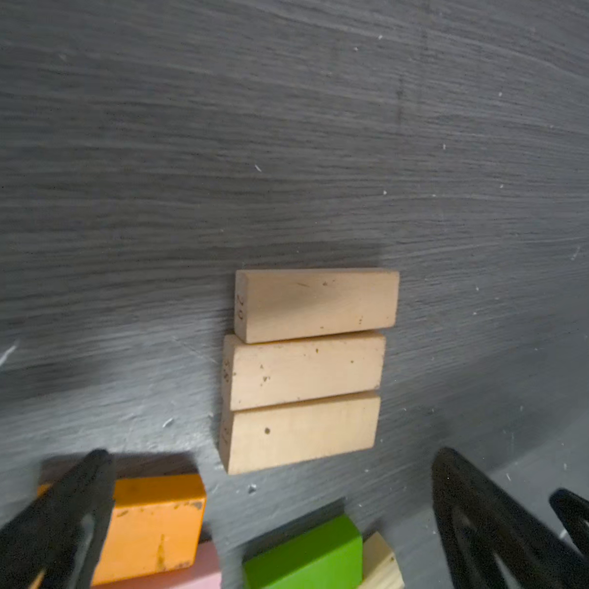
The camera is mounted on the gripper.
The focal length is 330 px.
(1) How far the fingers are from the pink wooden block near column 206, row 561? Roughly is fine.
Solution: 8 cm
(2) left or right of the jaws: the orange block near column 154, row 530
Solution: Left
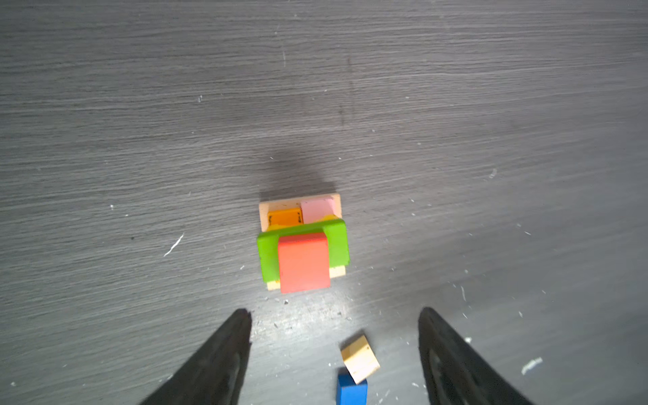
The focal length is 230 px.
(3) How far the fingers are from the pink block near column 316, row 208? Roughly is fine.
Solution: 11 cm
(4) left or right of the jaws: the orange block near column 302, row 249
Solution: Left
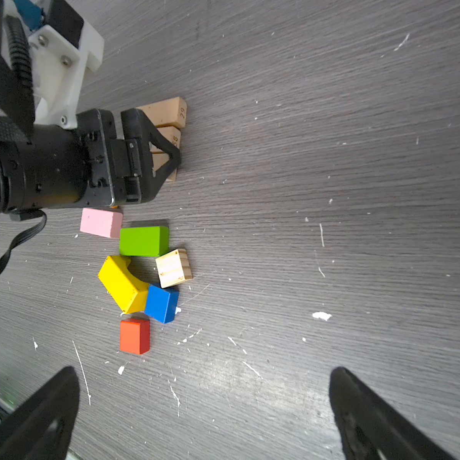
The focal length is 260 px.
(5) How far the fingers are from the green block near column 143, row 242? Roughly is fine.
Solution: 19 cm
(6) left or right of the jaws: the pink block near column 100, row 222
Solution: Left
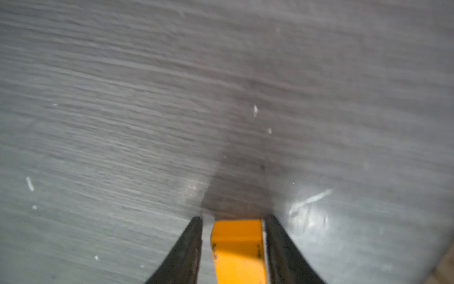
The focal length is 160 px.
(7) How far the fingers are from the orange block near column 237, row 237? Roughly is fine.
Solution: 1 cm
